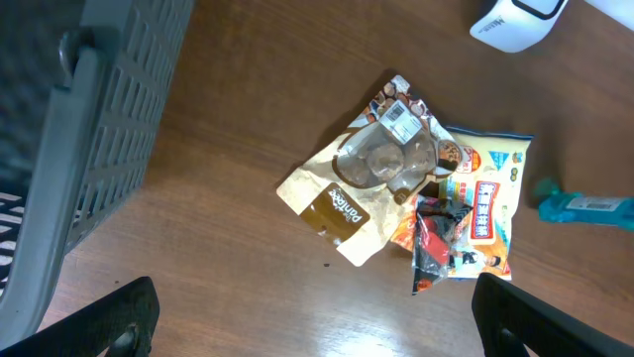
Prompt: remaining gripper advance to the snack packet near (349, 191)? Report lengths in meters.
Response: about 0.297 m

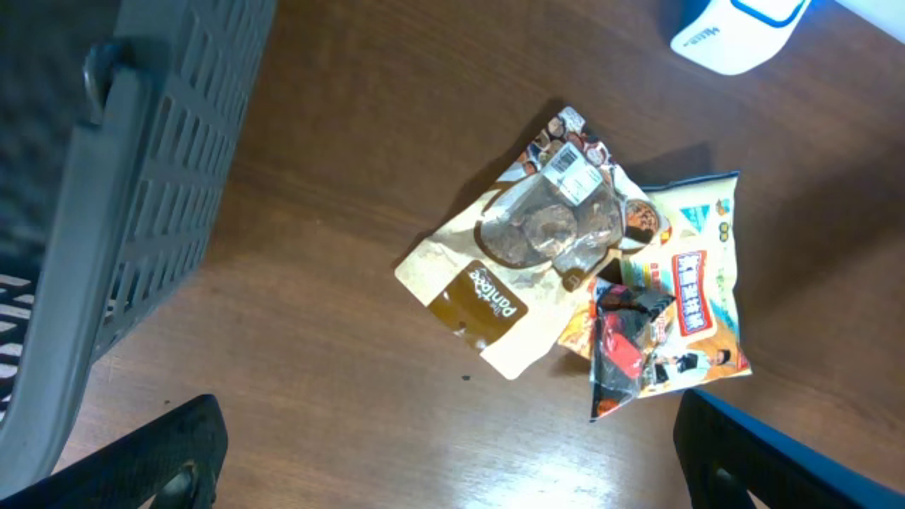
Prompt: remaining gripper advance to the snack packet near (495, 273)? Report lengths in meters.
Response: about 0.296 m

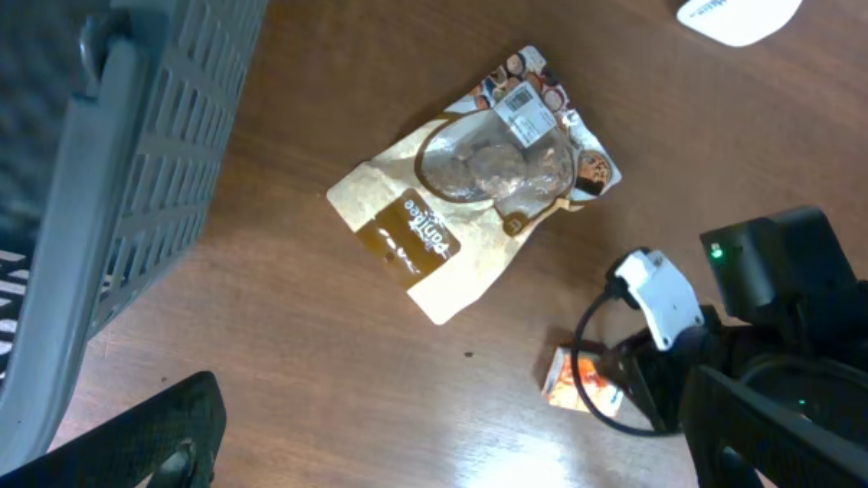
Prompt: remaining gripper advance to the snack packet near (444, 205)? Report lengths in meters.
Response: about 0.305 m

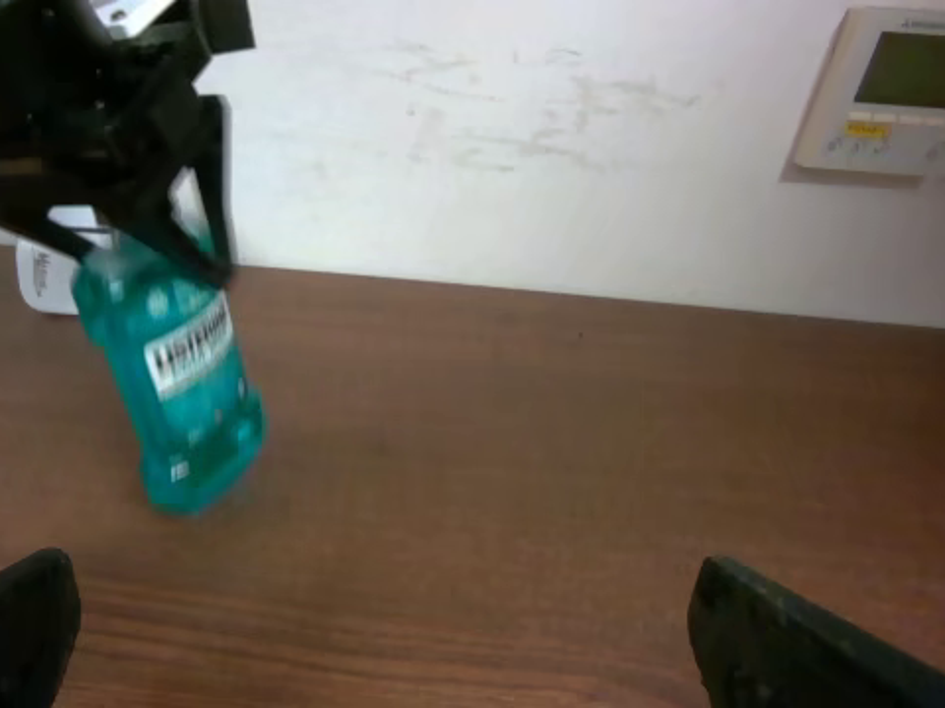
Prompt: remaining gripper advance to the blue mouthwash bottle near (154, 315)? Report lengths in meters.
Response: about 0.175 m

